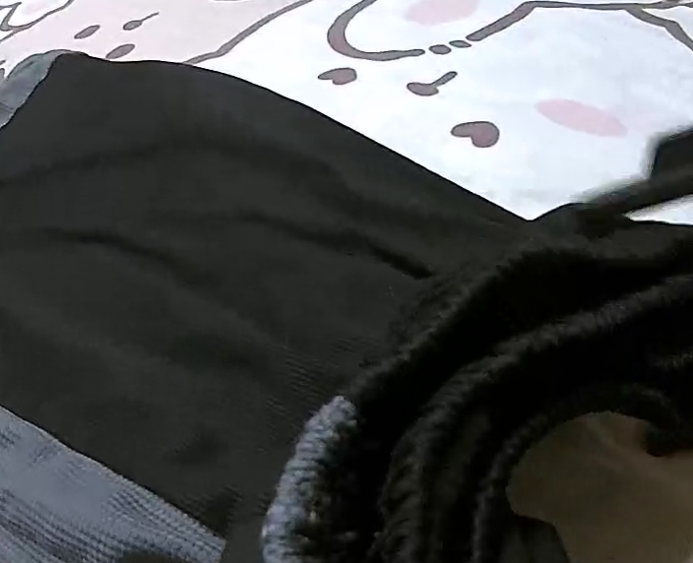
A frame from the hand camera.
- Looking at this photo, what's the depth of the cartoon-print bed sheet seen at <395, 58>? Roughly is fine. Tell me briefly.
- I'd estimate 34 cm.
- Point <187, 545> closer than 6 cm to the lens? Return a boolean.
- False
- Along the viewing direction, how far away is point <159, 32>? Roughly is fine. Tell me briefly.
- 43 cm.
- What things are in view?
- Black and grey garment, printed sheet
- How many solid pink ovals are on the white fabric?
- Two
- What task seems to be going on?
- A dark piece of clothing seems to be being handled, perhaps folded, on a printed sheet.
